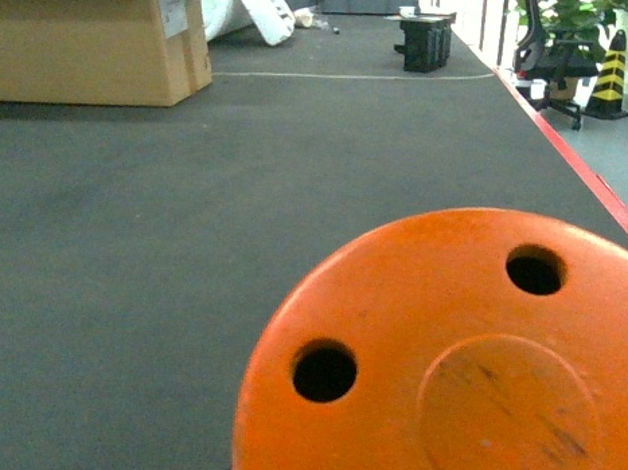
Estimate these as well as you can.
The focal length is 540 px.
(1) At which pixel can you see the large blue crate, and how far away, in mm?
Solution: No large blue crate in view, so I can't say.
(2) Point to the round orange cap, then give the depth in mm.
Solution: <506, 414>, 72 mm
